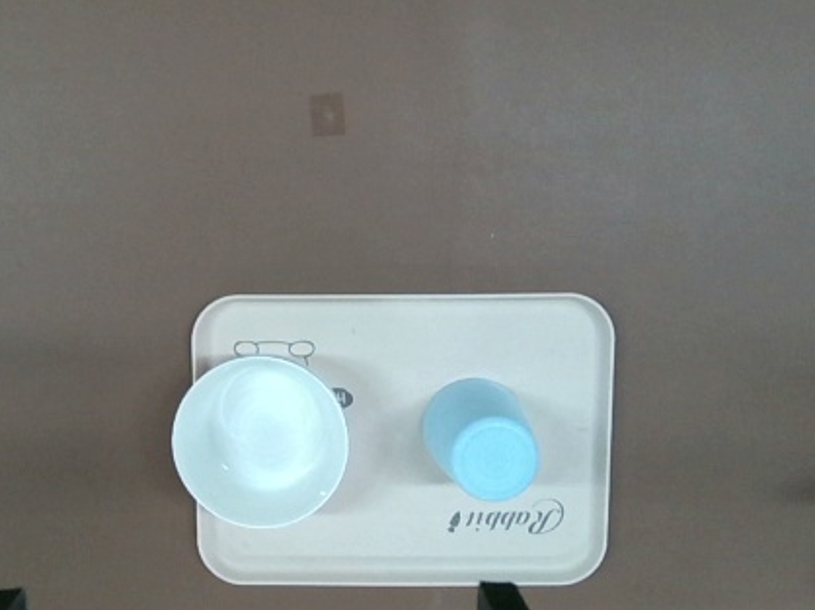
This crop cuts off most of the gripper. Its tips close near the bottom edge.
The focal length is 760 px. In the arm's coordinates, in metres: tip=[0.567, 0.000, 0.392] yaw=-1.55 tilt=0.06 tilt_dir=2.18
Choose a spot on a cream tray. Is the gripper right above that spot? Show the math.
Cream tray: pixel (396, 334)
Where the gripper would land: (316, 332)
Offset right in the picture ≈ 0.059 m
Offset up in the picture ≈ -0.002 m
Picture right, in the arm's axes = (cos(yaw), sin(yaw)) = (cos(-1.55), sin(-1.55)) = (0.021, -1.000)
Picture up, in the arm's axes = (-sin(yaw), cos(yaw)) = (1.000, 0.021)
Move = offset right * picture right + offset up * picture up = 0.059 * (0.021, -1.000) + (-0.002) * (1.000, 0.021) = (-0.001, -0.059) m
New position = tip + move = (0.567, 0.000) + (-0.001, -0.059) = (0.566, -0.059) m
Distance to move = sqrt((-0.001)^2 + (-0.059)^2) = 0.059 m
Lined up (within 0.02 m)? 0.059 >= 0.02, so no
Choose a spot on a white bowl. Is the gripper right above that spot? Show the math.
White bowl: pixel (260, 445)
Where the gripper would land: (316, 332)
Offset right in the picture ≈ -0.042 m
Offset up in the picture ≈ -0.080 m
Picture right, in the arm's axes = (cos(yaw), sin(yaw)) = (cos(-1.55), sin(-1.55)) = (0.021, -1.000)
Picture up, in the arm's axes = (-sin(yaw), cos(yaw)) = (1.000, 0.021)
Move = offset right * picture right + offset up * picture up = -0.042 * (0.021, -1.000) + (-0.080) * (1.000, 0.021) = (-0.081, 0.040) m
New position = tip + move = (0.567, 0.000) + (-0.081, 0.040) = (0.486, 0.040) m
Distance to move = sqrt((-0.081)^2 + 0.040^2) = 0.090 m
Lined up (within 0.02 m)? 0.090 >= 0.02, so no
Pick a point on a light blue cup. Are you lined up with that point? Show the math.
Light blue cup: pixel (484, 435)
Where the gripper would land: (316, 332)
Offset right in the picture ≈ 0.107 m
Offset up in the picture ≈ -0.054 m
Picture right, in the arm's axes = (cos(yaw), sin(yaw)) = (cos(-1.55), sin(-1.55)) = (0.021, -1.000)
Picture up, in the arm's axes = (-sin(yaw), cos(yaw)) = (1.000, 0.021)
Move = offset right * picture right + offset up * picture up = 0.107 * (0.021, -1.000) + (-0.054) * (1.000, 0.021) = (-0.052, -0.108) m
New position = tip + move = (0.567, 0.000) + (-0.052, -0.108) = (0.515, -0.108) m
Distance to move = sqrt((-0.052)^2 + (-0.108)^2) = 0.120 m
Lined up (within 0.02 m)? 0.120 >= 0.02, so no
